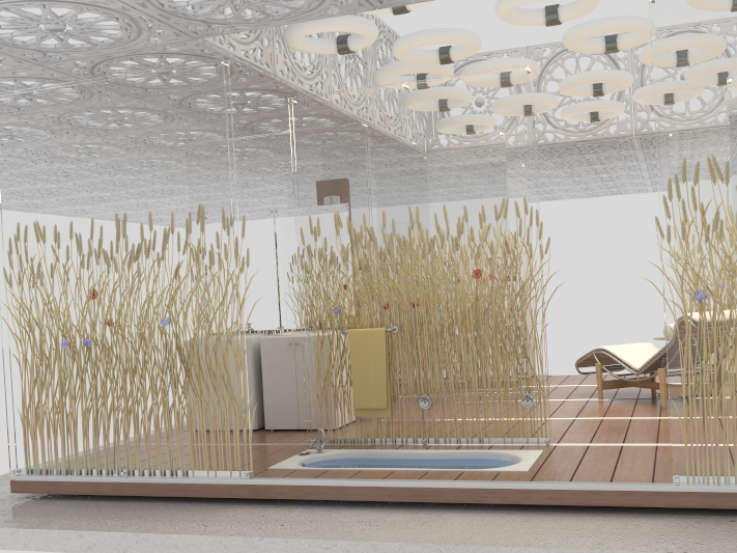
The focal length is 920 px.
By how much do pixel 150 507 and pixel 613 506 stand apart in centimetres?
283

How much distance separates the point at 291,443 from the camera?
700cm

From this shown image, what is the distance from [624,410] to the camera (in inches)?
309

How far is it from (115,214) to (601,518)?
351 centimetres

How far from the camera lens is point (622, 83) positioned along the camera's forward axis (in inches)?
353

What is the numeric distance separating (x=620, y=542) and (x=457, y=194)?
9.35 feet

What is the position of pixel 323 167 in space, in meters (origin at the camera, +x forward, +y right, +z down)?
(6.84, -0.33, -0.80)

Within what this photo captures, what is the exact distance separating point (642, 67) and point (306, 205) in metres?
5.86

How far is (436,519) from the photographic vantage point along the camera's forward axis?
5.08m

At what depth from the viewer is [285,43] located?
6922mm

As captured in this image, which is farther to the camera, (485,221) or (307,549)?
(485,221)

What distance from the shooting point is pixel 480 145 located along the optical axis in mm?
6464

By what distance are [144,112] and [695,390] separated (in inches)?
146

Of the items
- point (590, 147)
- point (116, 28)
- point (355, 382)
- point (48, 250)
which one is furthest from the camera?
point (590, 147)

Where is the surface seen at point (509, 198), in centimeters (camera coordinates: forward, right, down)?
(640, 97, -54)

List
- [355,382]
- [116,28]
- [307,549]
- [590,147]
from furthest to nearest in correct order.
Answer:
[590,147] > [355,382] > [116,28] > [307,549]

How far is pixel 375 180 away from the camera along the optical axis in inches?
264

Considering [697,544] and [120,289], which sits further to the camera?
[120,289]

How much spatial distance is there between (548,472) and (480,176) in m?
2.16

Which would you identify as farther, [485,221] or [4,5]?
[485,221]

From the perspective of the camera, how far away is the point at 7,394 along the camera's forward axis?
6.22 metres

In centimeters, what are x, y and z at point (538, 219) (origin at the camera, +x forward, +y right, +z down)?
(639, 117, -39)

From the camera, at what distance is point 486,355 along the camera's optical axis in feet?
21.1
